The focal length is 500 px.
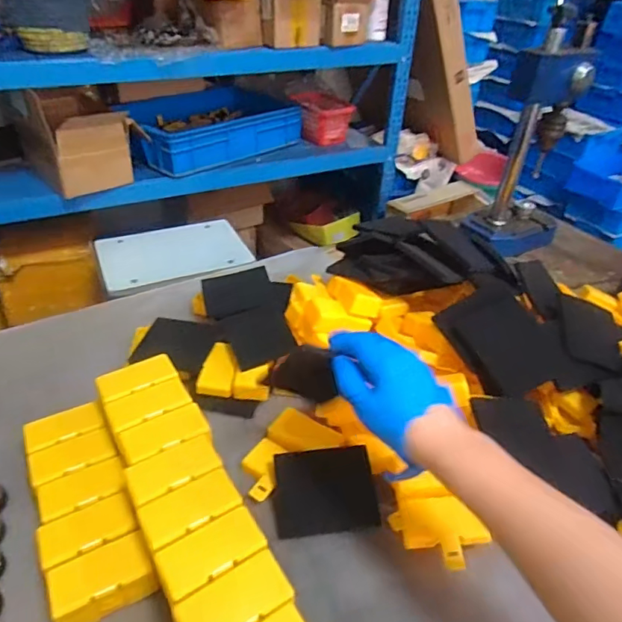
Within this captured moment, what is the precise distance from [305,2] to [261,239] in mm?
906

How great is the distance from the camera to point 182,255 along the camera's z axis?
119.5cm

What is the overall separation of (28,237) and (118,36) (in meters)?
0.565

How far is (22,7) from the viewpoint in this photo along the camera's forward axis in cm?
106.1

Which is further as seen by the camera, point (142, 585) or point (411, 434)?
point (142, 585)

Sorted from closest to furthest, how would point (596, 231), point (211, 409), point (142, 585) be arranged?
point (142, 585) → point (211, 409) → point (596, 231)

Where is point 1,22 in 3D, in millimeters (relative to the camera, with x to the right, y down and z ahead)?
(-670, -625, 1049)

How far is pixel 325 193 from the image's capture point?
6.039 ft

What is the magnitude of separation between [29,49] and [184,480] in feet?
3.490

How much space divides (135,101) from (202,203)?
1.337 ft

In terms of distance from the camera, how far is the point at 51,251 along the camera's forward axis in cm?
133.5

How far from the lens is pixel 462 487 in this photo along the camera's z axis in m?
0.348

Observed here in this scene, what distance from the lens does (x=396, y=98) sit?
1.474 meters

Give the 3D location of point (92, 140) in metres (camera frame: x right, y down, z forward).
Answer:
(-0.507, -0.398, 1.139)

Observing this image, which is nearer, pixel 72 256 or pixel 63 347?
pixel 63 347

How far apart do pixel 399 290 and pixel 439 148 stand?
124.3cm

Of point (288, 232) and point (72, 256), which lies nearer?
point (72, 256)

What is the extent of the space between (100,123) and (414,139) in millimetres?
992

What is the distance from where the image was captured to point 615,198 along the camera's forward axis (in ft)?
5.903

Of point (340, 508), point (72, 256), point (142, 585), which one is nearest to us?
point (142, 585)

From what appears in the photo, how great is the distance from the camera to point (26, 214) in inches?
47.76

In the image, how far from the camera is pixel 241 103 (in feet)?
5.495

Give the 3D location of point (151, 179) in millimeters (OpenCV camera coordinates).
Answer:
(-420, -346, 1290)
